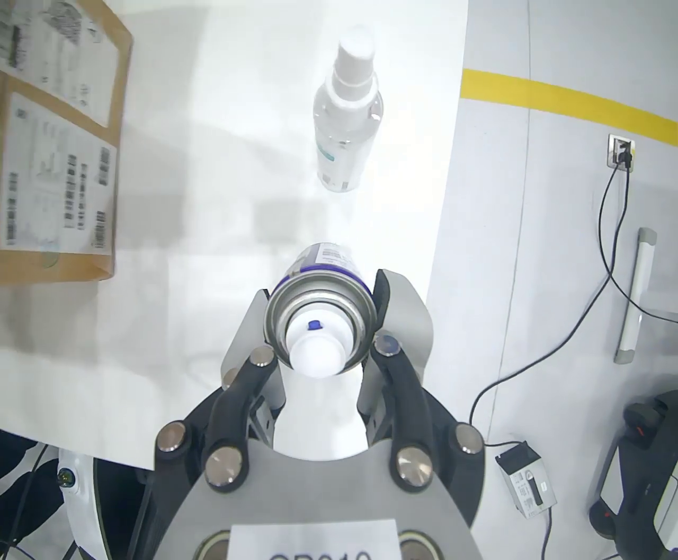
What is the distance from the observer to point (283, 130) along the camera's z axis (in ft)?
0.737

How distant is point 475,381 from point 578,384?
39.0cm

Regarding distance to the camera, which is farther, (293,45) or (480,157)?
(480,157)

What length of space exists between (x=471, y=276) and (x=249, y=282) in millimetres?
790

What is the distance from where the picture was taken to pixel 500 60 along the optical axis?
78.6 centimetres

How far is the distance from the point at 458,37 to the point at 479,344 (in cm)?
84.3

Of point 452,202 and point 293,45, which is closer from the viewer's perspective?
point 293,45

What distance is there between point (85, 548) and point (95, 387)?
0.703 metres

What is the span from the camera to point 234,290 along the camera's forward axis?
245 millimetres

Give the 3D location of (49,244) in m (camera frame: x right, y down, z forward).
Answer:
(-0.201, -0.030, 0.179)

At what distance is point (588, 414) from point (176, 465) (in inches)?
52.18

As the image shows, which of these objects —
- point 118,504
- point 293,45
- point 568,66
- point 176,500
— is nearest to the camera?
point 176,500

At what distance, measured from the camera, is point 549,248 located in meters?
0.804

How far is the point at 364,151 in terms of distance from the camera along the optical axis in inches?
6.17

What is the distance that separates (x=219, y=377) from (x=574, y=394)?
1.179 metres

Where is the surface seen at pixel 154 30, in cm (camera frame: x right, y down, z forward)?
(-16.0, -24.2, 21.7)

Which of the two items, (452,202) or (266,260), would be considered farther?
(452,202)

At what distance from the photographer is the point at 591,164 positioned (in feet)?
2.609

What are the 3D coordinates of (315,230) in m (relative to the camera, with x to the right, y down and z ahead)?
(-0.010, -0.047, 0.234)

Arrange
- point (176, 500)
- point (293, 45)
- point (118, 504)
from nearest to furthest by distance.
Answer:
point (176, 500)
point (293, 45)
point (118, 504)

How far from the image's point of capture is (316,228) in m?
0.234

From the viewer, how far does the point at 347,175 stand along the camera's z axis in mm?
186

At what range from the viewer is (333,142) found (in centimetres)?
14.1
